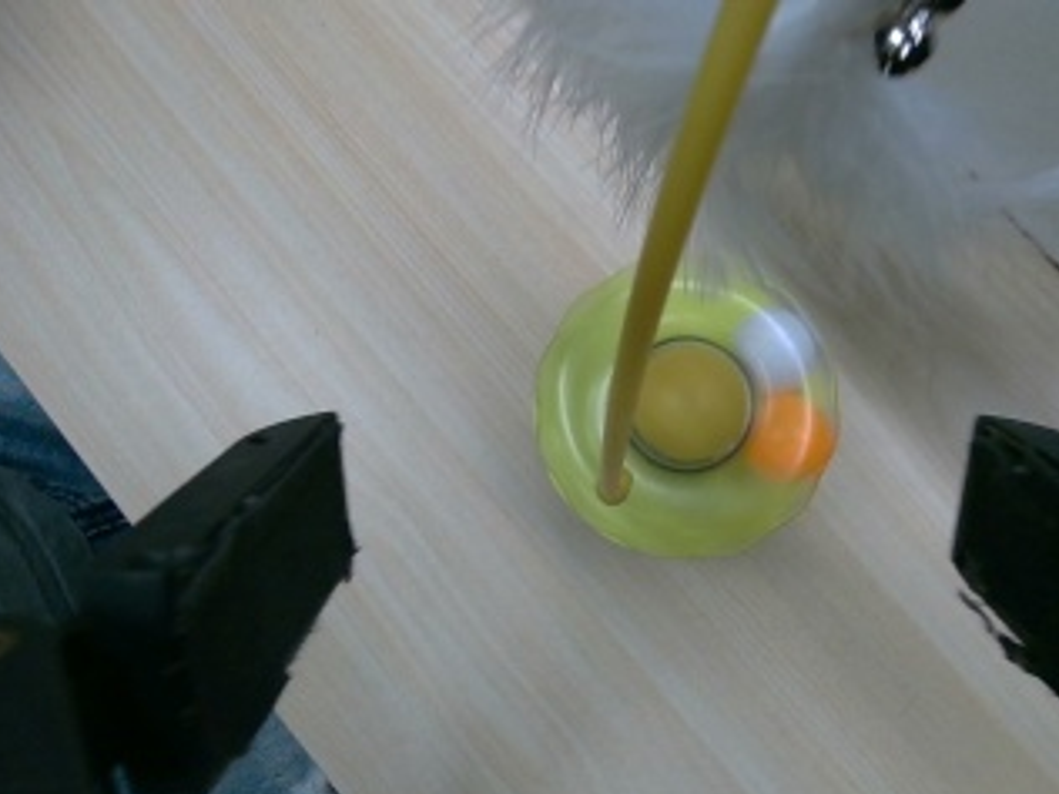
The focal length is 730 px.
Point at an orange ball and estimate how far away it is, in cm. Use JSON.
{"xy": [789, 443], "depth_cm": 19.9}
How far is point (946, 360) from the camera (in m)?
0.252
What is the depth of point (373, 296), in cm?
26.3
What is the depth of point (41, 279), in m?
0.270
